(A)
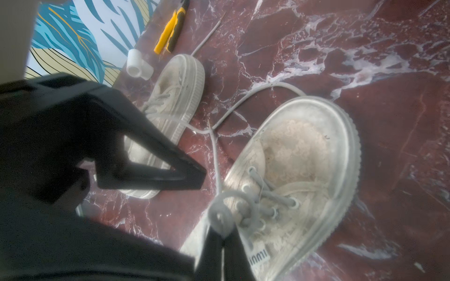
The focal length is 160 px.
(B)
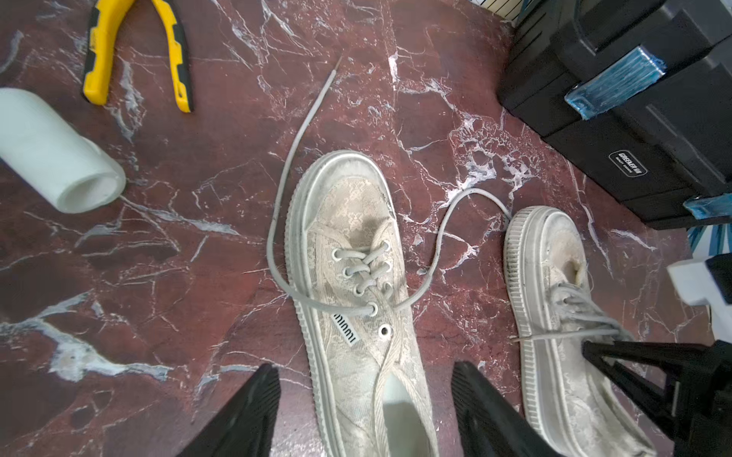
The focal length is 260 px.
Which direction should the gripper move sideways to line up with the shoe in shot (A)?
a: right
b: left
a: right

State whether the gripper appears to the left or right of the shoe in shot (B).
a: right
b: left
b: left

